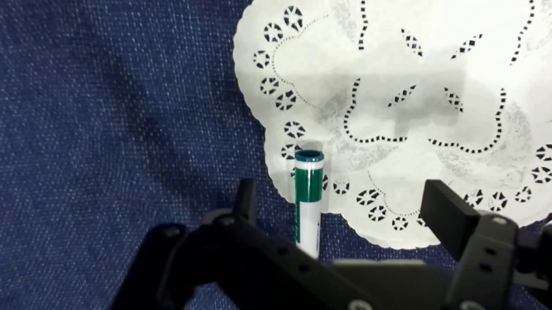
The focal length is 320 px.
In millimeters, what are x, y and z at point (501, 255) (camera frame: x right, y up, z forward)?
(63, -29, 90)

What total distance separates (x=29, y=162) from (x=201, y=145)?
0.131 meters

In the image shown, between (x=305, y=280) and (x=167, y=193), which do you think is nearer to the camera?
(x=305, y=280)

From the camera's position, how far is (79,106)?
21.9 centimetres

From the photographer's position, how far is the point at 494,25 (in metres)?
0.188

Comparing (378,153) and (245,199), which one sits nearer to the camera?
(245,199)

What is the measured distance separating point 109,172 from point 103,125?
0.114 ft

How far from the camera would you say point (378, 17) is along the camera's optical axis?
0.627 ft

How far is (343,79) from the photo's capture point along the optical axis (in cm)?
20.3

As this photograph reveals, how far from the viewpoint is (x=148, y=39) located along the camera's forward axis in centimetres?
20.4

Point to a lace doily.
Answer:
(388, 168)

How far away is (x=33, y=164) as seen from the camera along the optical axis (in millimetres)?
235

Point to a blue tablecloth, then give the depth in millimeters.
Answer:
(86, 86), 215 millimeters

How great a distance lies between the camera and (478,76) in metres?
0.197

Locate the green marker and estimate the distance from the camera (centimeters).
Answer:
(308, 199), 21.3 centimeters

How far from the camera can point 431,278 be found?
90 mm

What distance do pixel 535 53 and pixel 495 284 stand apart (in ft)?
0.585

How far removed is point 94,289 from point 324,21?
27.8cm

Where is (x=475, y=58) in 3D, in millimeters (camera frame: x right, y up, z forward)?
(121, 60, 194)

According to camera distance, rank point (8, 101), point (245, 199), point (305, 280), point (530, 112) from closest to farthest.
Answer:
point (305, 280) → point (245, 199) → point (530, 112) → point (8, 101)
